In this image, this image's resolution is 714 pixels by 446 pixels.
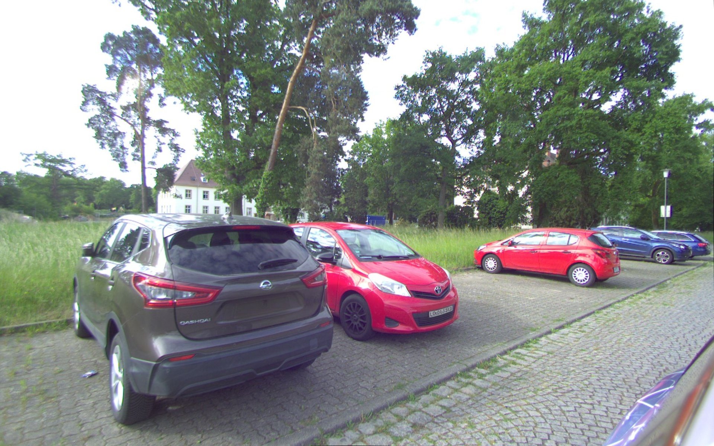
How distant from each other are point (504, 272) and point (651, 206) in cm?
6731

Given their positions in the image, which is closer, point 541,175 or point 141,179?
point 541,175

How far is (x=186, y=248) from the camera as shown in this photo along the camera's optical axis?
10.6ft

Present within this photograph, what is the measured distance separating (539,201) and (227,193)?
95.3ft

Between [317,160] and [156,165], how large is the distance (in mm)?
25988

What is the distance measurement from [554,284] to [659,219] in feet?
222

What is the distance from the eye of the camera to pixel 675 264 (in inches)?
621

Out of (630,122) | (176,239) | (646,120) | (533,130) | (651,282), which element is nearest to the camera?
(176,239)

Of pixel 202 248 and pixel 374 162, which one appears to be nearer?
pixel 202 248

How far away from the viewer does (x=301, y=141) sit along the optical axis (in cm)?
2728

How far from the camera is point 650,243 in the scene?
16.7m

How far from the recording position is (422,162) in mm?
35888

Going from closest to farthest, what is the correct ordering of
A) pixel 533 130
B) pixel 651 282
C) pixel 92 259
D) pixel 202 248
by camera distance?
pixel 202 248 < pixel 92 259 < pixel 651 282 < pixel 533 130

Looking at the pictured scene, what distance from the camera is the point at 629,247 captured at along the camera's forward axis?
17.3 meters

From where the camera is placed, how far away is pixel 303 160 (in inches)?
1073

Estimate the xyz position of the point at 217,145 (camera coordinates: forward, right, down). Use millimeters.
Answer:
(30957, -11287, -5928)

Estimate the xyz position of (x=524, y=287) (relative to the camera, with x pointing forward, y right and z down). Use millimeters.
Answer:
(9064, 4236, 1625)

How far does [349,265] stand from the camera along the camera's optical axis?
5099mm

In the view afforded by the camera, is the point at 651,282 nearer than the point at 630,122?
Yes

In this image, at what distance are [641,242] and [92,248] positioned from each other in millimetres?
20625

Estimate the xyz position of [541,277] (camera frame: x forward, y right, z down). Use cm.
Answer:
(1071, 549, 163)

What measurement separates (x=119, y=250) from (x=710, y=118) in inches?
3109

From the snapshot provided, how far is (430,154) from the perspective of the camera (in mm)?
33625
